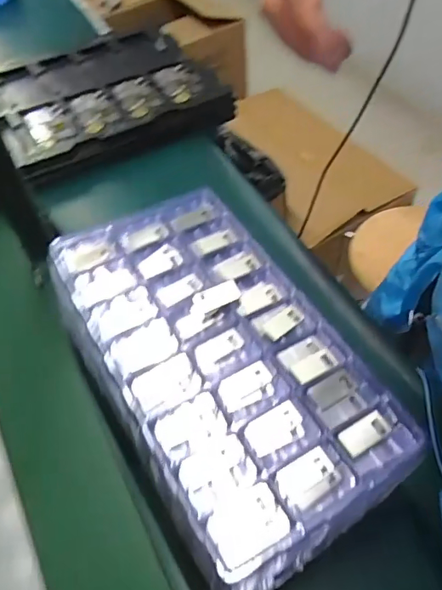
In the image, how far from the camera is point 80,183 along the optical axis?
820 mm

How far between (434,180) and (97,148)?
1.324 m

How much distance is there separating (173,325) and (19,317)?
26.9 cm

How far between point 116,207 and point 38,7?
90.1cm

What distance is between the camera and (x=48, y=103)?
3.020ft

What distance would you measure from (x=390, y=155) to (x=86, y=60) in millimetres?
1081

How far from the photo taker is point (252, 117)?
141.8cm

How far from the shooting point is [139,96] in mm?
929

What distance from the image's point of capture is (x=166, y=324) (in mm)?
506

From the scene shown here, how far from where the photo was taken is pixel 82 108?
90.7cm

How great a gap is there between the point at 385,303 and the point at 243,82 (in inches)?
55.46

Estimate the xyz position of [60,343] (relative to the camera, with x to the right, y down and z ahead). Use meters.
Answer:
(-0.219, 0.067, 0.686)

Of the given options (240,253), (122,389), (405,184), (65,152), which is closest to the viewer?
(122,389)

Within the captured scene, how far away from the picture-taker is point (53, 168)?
807mm

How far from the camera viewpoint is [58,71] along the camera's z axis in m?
0.995

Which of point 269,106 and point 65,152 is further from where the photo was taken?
point 269,106

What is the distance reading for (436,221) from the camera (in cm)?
56.7

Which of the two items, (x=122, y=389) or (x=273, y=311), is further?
(x=273, y=311)

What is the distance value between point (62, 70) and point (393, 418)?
3.006 feet

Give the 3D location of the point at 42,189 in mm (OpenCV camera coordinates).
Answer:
(-282, -167, 794)

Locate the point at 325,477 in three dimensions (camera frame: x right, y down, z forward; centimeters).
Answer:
(8.5, 14.9, 40.3)

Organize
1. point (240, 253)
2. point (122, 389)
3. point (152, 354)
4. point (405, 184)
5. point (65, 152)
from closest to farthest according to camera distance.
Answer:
point (122, 389)
point (152, 354)
point (240, 253)
point (65, 152)
point (405, 184)

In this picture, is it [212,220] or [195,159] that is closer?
[212,220]
